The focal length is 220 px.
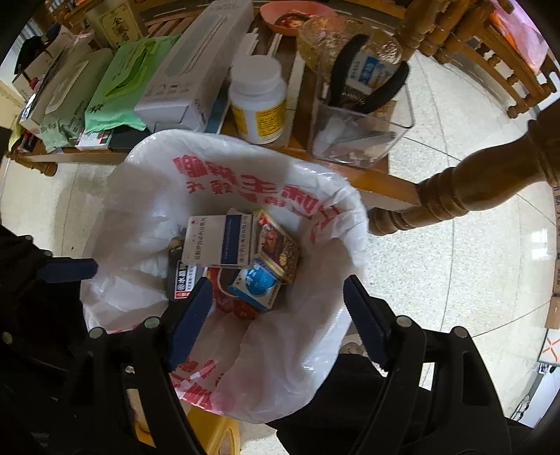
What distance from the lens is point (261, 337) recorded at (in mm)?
223

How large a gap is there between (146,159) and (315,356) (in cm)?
22.2

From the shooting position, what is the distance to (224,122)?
21.2 cm

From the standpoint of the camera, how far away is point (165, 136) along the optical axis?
0.532ft

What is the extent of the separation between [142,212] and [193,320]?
0.15 m

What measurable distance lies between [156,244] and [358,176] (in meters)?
0.24

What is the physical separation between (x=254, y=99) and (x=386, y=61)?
0.410 ft

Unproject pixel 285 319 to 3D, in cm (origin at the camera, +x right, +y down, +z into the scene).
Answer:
(0.5, 10.2, 21.7)

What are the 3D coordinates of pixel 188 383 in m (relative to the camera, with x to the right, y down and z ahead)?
(-0.084, 0.146, 0.145)

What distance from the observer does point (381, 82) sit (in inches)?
6.10

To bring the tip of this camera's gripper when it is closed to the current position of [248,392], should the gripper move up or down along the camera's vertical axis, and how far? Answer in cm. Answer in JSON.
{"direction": "down", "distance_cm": 11.3}

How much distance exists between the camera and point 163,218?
0.22 metres

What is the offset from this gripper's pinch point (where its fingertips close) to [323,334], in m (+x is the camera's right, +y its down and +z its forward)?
(0.030, 0.043, 0.010)

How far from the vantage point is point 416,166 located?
41.9cm

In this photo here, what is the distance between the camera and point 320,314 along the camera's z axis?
6.10 inches

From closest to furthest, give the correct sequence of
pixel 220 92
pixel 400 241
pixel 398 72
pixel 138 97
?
1. pixel 398 72
2. pixel 138 97
3. pixel 220 92
4. pixel 400 241

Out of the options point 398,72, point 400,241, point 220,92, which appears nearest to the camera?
point 398,72

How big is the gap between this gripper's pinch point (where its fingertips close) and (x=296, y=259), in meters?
0.17

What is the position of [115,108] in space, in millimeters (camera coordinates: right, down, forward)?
(-181, -128, 157)

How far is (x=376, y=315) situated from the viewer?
75 mm

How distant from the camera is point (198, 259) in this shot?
0.753 ft

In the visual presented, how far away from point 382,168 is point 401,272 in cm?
26.0

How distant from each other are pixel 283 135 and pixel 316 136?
0.05 metres

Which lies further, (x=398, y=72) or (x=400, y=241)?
(x=400, y=241)

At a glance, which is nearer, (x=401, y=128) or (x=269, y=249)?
(x=401, y=128)

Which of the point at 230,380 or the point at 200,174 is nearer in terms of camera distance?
the point at 230,380

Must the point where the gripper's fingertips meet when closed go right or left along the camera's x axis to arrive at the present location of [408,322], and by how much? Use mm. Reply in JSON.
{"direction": "right", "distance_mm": 49}
